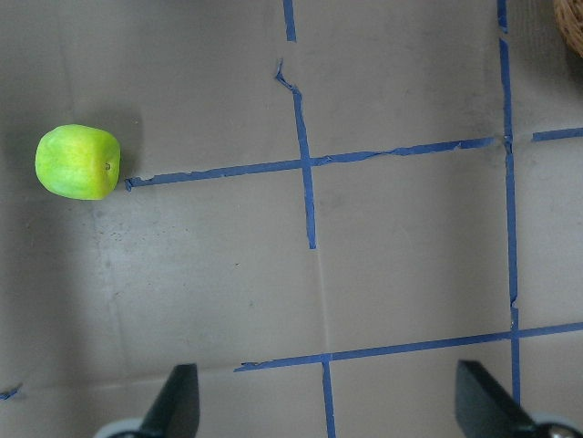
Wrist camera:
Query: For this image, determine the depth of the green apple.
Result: Looks like 40.8 centimeters.
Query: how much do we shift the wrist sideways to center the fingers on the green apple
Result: Around 22.2 centimeters to the left.
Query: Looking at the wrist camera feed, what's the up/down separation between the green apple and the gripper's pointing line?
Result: Roughly 9.4 centimeters up.
